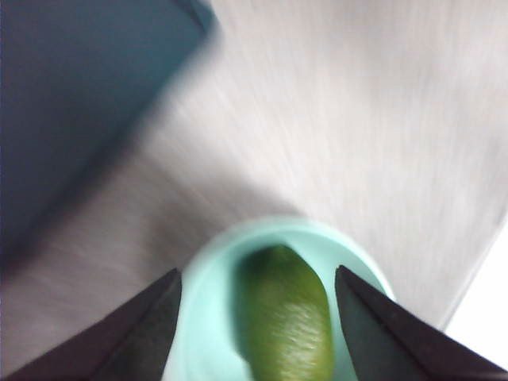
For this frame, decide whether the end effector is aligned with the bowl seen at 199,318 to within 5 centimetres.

nope

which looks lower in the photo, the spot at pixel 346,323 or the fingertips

the spot at pixel 346,323

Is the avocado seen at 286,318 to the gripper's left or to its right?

right

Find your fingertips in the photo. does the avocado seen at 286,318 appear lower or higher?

lower

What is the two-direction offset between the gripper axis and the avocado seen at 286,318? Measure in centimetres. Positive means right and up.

[1.3, -5.6]

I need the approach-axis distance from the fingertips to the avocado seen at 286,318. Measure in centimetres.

4.6

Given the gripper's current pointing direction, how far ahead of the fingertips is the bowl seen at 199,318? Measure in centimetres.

6.4

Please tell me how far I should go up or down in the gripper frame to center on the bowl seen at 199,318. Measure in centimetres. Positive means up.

-7.1

